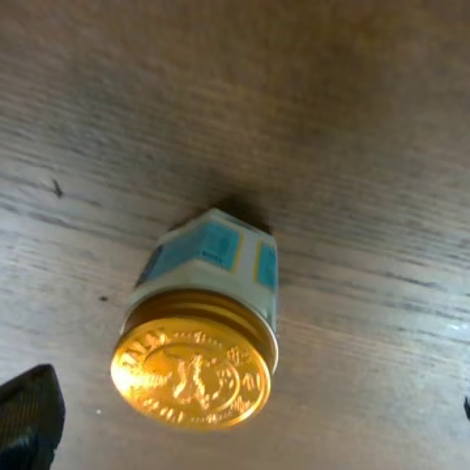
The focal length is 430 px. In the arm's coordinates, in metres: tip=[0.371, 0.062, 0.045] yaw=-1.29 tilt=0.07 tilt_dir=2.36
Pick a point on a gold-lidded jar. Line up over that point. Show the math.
Gold-lidded jar: at (195, 358)
Going straight down, the gripper lands at: (266, 368)
Offset right in the image ≈ -0.017 m
Offset up in the image ≈ 0.004 m
Image right, in the arm's axes = (cos(yaw), sin(yaw)) = (cos(-1.29), sin(-1.29)) = (0.277, -0.961)
Image up, in the arm's axes = (-sin(yaw), cos(yaw)) = (0.961, 0.277)
Move = offset right × image right + offset up × image up = -0.017 × (0.277, -0.961) + 0.004 × (0.961, 0.277) = (-0.001, 0.017) m
Goal = tip + move = (0.371, 0.062) + (-0.001, 0.017) = (0.370, 0.079) m
Length of the move = √((-0.001)² + 0.017²) = 0.017 m
Lined up already (within 0.02 m)? 0.017 < 0.02, so yes
